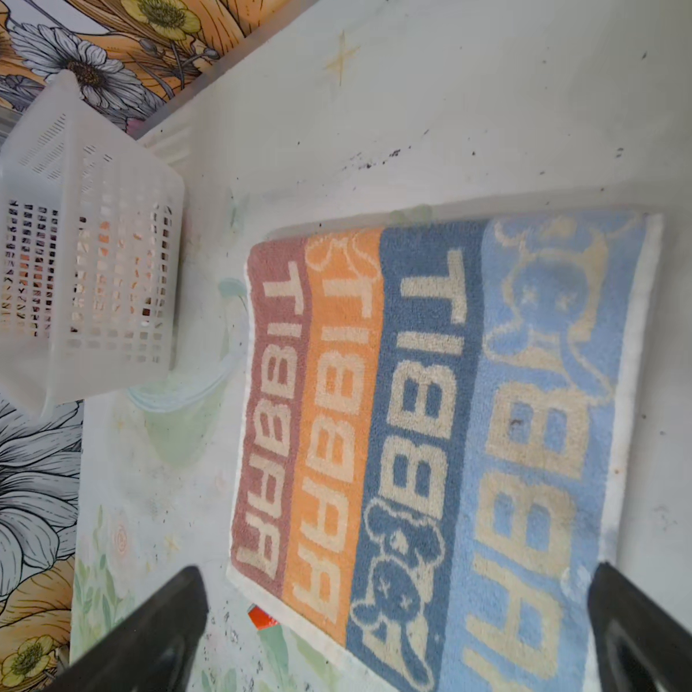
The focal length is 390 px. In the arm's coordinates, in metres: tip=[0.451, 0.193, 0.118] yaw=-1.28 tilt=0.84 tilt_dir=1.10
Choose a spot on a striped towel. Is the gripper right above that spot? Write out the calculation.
Striped towel: at (447, 349)
Where the gripper would land: (535, 498)
Offset right in the image ~ -0.043 m
Offset up in the image ~ 0.065 m
Image right, in the arm's axes = (cos(yaw), sin(yaw)) = (cos(-1.28), sin(-1.28)) = (0.287, -0.958)
Image up, in the arm's axes = (-sin(yaw), cos(yaw)) = (0.958, 0.287)
Move = offset right * image right + offset up * image up = -0.043 * (0.287, -0.958) + 0.065 * (0.958, 0.287) = (0.050, 0.060) m
Goal = tip + move = (0.451, 0.193) + (0.050, 0.060) = (0.501, 0.253) m
Distance to move = sqrt(0.050**2 + 0.060**2) = 0.078 m
Lined up (within 0.02 m)? 0.078 >= 0.02, so no
